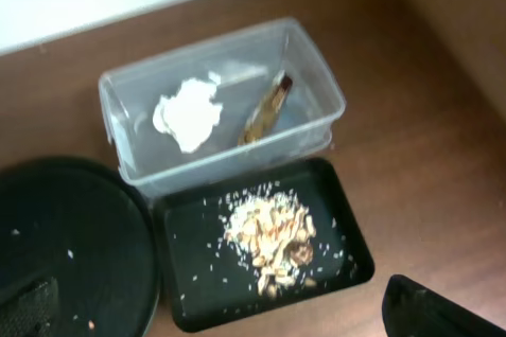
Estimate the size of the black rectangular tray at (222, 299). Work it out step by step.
Actual size ~ 27.7 cm
Opposite edges: (162, 269), (353, 214)
Size in the image = sqrt((353 - 162)**2 + (269 - 214)**2) = 199 px
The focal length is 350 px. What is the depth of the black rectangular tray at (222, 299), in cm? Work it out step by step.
Depth = focal length * actual size / size in the image = 350 * 27.7 / 199 = 48.7 cm
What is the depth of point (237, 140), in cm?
56.9
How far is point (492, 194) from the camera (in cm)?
51.4
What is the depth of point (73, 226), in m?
0.524
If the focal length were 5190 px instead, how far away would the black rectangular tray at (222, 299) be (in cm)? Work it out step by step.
Depth = focal length * actual size / size in the image = 5190 * 27.7 / 199 = 722.4 cm
